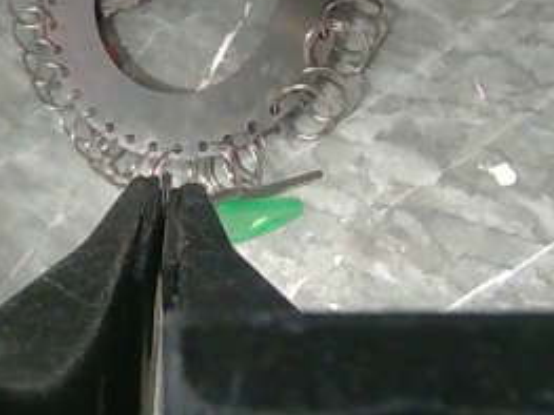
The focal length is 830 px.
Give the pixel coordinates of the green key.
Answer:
(260, 213)

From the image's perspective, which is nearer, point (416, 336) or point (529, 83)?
point (416, 336)

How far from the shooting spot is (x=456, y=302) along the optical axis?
11.98 inches

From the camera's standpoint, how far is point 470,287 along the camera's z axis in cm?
30.1

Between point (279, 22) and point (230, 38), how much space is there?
2.2 centimetres

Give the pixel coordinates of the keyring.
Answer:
(70, 7)

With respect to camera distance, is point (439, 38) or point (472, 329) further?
point (439, 38)

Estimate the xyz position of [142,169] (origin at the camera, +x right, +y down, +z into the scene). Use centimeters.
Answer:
(-5.7, -1.6, 35.1)

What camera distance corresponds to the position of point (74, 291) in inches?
3.69

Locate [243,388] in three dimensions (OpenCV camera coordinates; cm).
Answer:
(-0.2, 0.8, 3.7)

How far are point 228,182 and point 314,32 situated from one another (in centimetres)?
6.9

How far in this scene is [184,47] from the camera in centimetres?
33.9

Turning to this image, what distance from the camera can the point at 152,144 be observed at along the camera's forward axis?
349mm

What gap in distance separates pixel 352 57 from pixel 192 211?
0.642 feet

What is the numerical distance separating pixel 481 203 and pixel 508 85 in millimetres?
42

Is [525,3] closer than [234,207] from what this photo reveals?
Yes

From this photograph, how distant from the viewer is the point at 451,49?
11.67 inches

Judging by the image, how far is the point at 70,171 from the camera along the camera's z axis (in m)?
0.367

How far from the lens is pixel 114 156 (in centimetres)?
35.6
